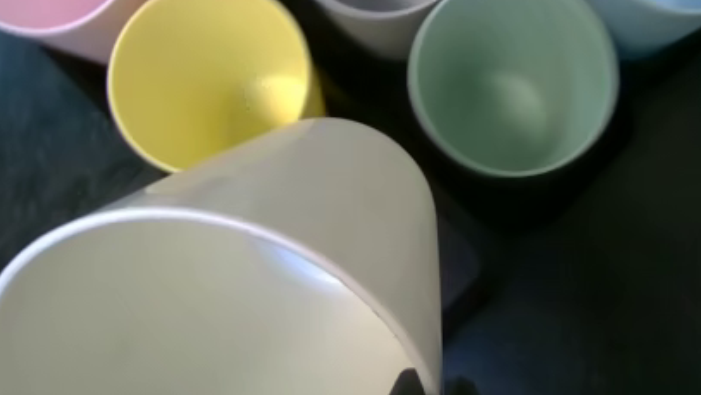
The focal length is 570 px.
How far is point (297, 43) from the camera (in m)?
0.22
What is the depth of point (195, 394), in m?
0.12
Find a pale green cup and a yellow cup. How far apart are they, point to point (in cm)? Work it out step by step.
Pale green cup: at (514, 71), depth ≈ 27.2 cm
Yellow cup: at (212, 80), depth ≈ 24.9 cm
Gap in the image plane ≈ 13.7 cm
Depth gap = 27.2 - 24.9 = 2.3 cm
Distance = √(gap in the image plane² + depth gap²) = √(13.7² + 2.3²) = 13.9 cm
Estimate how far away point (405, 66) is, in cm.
29.6
